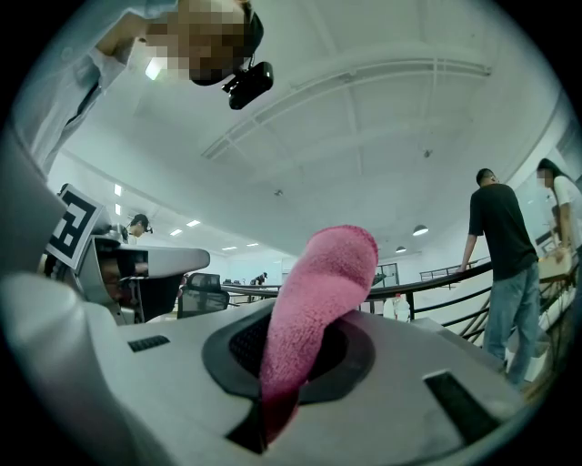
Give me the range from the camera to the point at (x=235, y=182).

3131 mm

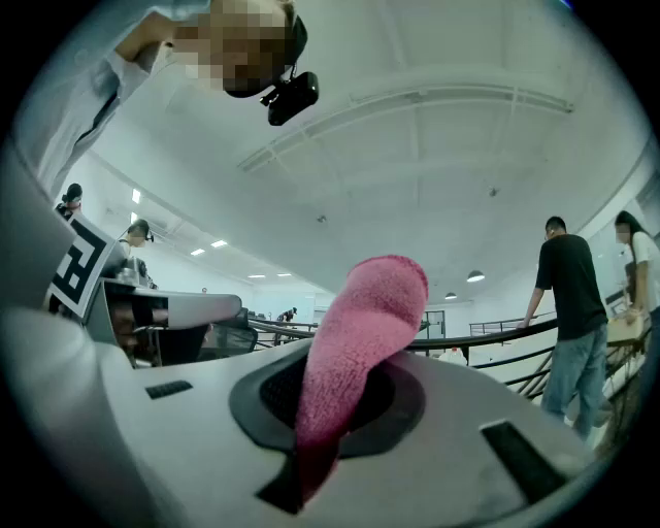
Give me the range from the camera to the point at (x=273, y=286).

8010 mm

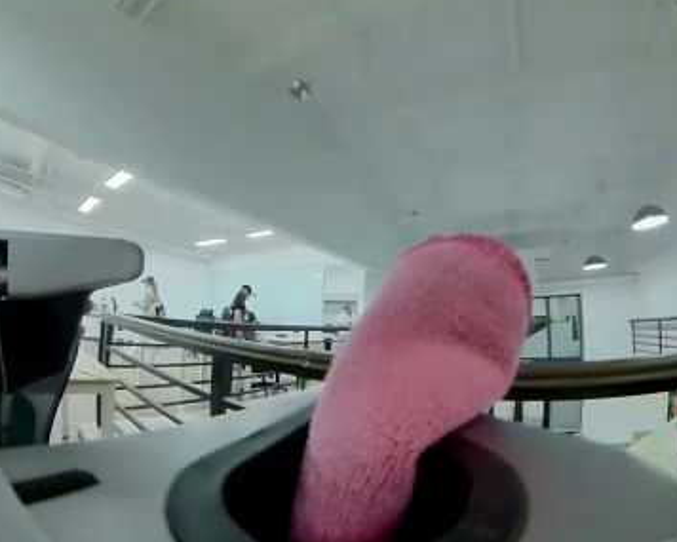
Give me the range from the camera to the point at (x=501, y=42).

1993 mm

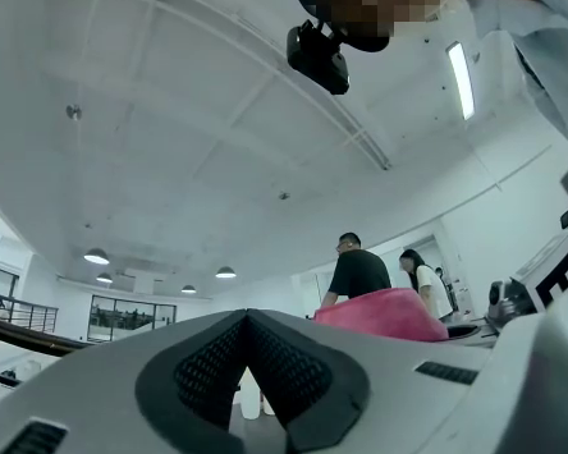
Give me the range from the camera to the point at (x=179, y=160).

2834 mm

